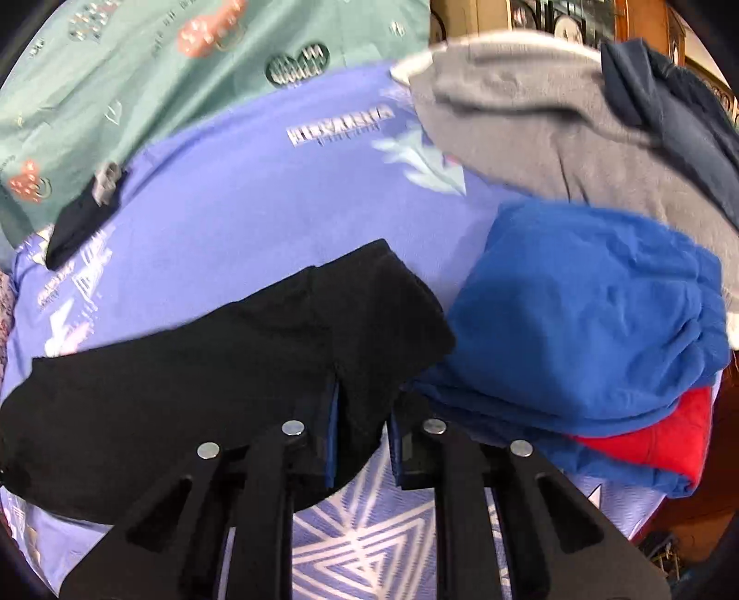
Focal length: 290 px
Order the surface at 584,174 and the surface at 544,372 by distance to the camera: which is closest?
surface at 544,372

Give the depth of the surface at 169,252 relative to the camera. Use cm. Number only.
27.9

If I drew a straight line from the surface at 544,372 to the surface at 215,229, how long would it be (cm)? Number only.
33.3

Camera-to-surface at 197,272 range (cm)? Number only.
25.3

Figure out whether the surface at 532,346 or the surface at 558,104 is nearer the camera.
surface at 532,346

